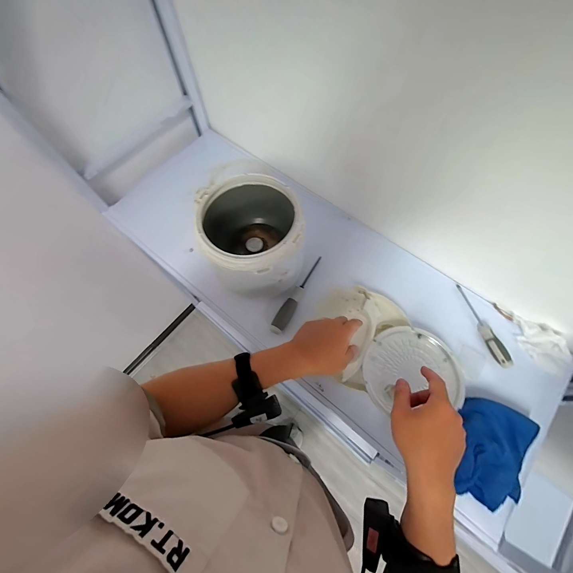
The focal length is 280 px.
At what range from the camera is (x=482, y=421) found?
49.8 centimetres

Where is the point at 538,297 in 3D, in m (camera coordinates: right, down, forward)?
(0.566, 0.024, 0.635)

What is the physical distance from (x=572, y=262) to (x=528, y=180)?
204 mm

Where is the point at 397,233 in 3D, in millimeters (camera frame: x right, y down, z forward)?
(338, -161, 863)

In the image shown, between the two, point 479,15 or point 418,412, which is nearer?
point 418,412

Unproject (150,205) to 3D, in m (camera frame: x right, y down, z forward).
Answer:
(-0.371, -0.221, 0.769)

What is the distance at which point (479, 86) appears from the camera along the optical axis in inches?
25.65

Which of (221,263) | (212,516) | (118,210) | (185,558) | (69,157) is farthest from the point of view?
(118,210)

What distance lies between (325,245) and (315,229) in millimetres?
48

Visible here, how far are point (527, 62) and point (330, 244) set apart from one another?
0.560 metres

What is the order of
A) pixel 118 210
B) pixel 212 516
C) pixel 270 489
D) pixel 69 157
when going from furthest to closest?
pixel 118 210
pixel 69 157
pixel 270 489
pixel 212 516

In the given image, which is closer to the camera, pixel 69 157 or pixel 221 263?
pixel 221 263

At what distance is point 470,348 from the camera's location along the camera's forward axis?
59.2cm

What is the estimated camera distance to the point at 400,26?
62.6 cm

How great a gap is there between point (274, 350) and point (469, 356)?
0.432 metres

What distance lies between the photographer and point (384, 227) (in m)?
0.870

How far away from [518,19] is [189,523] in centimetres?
97.6

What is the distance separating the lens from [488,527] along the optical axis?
489 mm

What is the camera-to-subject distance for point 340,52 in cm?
71.5

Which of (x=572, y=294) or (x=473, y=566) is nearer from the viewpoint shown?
(x=572, y=294)

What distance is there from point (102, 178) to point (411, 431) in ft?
2.886

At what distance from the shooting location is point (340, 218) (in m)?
0.726

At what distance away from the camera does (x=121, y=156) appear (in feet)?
2.449
